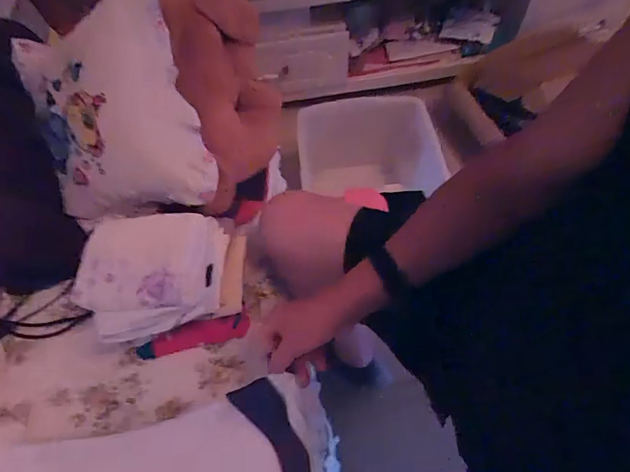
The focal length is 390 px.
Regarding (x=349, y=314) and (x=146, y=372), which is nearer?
(x=349, y=314)

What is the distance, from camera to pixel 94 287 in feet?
1.950

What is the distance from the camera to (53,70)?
0.789 metres

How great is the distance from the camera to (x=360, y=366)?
0.892 metres

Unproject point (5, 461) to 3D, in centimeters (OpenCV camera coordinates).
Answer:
(-42.7, 31.2, 53.5)

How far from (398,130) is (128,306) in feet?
3.209

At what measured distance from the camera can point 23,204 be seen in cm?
78.0

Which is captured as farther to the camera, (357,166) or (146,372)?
(357,166)

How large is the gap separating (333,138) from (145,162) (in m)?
0.731

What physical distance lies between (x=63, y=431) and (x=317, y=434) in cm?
40.0

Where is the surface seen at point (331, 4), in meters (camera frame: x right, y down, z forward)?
(0.053, -0.743, 1.274)

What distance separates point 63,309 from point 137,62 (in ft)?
1.499

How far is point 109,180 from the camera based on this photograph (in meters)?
0.656

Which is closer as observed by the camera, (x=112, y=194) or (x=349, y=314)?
(x=349, y=314)

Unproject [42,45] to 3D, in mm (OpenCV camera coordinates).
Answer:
(-536, -375, 779)

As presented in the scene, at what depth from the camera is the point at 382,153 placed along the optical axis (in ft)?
4.341

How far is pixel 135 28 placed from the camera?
2.195 feet

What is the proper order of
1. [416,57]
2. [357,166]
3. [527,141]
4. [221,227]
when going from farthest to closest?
[416,57] > [357,166] > [221,227] > [527,141]

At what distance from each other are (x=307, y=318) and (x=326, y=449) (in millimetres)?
306

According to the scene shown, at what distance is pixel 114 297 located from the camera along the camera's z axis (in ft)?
1.905

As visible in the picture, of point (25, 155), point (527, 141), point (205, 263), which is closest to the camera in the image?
point (527, 141)

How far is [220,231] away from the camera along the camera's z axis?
64.7 centimetres

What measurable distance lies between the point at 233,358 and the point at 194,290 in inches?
6.37
